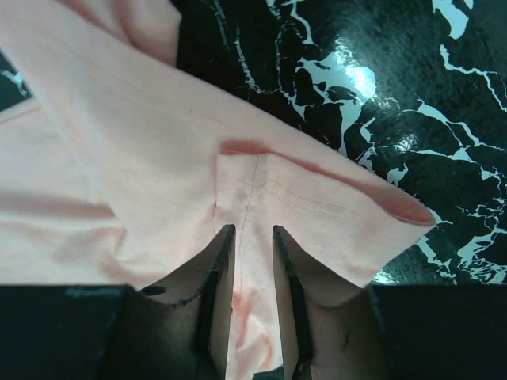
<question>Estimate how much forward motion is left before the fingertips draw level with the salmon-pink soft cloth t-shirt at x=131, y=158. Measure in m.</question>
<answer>0.042 m</answer>
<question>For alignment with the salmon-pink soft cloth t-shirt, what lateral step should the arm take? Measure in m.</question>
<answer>left: 0.067 m</answer>
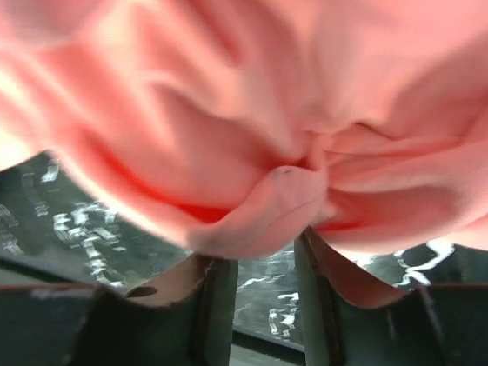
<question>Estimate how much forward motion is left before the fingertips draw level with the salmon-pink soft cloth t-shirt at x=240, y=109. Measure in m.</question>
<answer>0.014 m</answer>
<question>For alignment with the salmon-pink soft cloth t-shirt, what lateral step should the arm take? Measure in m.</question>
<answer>left: 0.008 m</answer>
